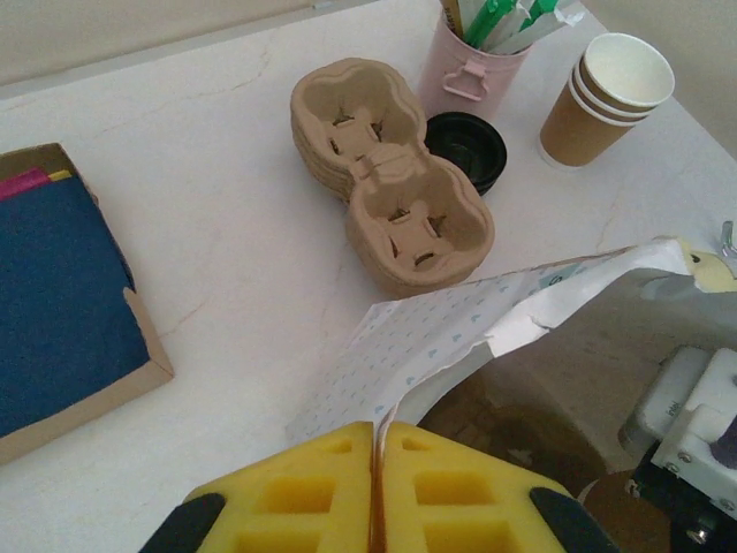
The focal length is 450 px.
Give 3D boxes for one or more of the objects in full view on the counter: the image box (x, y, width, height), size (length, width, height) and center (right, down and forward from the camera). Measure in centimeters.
cardboard cup carrier: [291, 59, 203, 238]; [21.5, 10.9, 8.8]; [1.1, -7.5, 40.5] cm

